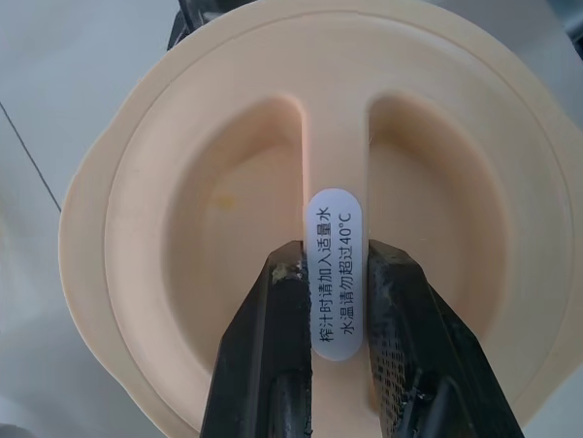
more distant: pixel (80, 185) or pixel (415, 326) ... Pixel (80, 185)
more distant: pixel (246, 265) or pixel (363, 172) ... Pixel (246, 265)
camera range to pixel (478, 204) ... 4 in
pixel (260, 161) depth ... 4 in
3D dist pixel (80, 185) to pixel (363, 172) ... 3 in
pixel (314, 27) depth (from camera) ... 4 in
Euclidean pixel (314, 27)–pixel (246, 265) ... 3 in
